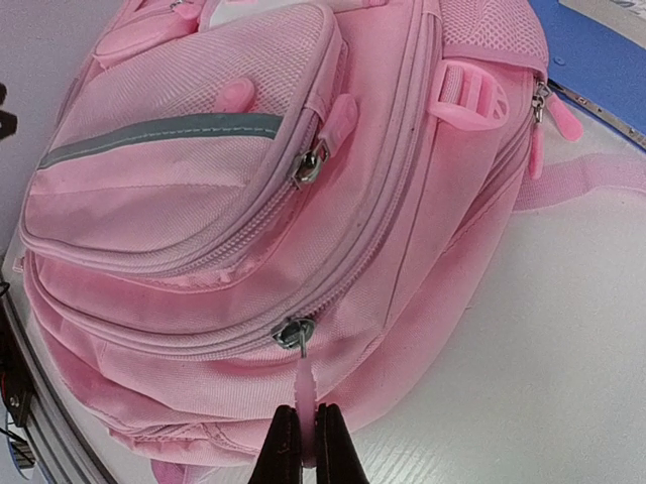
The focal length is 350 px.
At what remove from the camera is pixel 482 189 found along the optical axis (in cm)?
14.6

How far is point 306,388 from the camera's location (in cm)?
8.7

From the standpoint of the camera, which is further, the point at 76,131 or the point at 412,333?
the point at 76,131

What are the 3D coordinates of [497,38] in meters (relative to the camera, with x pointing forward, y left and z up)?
(0.144, -0.095, 0.107)

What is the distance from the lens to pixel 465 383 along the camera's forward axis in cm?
15.2

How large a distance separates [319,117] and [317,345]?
74 mm

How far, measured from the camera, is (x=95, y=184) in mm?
140

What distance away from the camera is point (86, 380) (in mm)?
147

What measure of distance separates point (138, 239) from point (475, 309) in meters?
0.155

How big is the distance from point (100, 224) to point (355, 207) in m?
0.105

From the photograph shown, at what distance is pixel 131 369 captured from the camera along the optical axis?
13.0cm

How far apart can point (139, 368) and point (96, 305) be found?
0.120ft

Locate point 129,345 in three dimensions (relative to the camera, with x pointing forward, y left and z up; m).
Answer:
(0.123, 0.075, -0.042)

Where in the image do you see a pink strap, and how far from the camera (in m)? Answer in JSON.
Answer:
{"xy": [596, 176], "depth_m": 0.150}

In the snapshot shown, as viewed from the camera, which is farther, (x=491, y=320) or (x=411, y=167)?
(x=491, y=320)

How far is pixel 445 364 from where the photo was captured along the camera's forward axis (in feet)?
0.520

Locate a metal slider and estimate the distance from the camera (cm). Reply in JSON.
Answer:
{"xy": [294, 333], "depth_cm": 10.2}

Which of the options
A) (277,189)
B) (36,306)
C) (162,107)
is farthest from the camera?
(36,306)

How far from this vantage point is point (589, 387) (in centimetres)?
12.6
